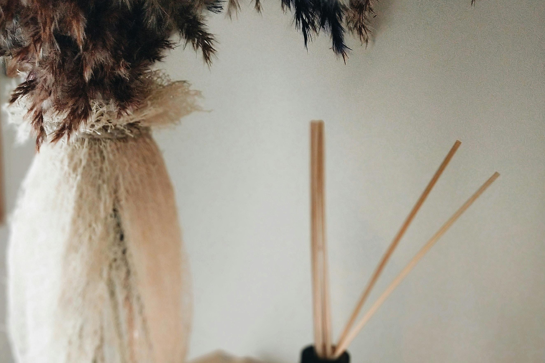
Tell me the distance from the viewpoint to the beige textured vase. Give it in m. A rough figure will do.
The beige textured vase sits 0.56 metres from the camera.
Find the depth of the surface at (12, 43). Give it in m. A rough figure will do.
The distance between the camera and the surface at (12, 43) comes out to 0.47 metres.
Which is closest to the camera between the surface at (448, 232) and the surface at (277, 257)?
Between the surface at (448, 232) and the surface at (277, 257), the lens is nearest to the surface at (448, 232).
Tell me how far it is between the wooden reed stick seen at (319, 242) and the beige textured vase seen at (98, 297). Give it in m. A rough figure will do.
As the crow flies, the wooden reed stick seen at (319, 242) to the beige textured vase seen at (98, 297) is 0.13 metres.
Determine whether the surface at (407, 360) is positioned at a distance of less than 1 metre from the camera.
yes
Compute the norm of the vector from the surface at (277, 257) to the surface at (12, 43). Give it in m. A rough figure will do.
The straight-line distance between the surface at (277, 257) and the surface at (12, 43) is 0.28 metres.
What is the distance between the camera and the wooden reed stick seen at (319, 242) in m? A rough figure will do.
The estimated depth of the wooden reed stick seen at (319, 242) from the camera is 0.58 metres.
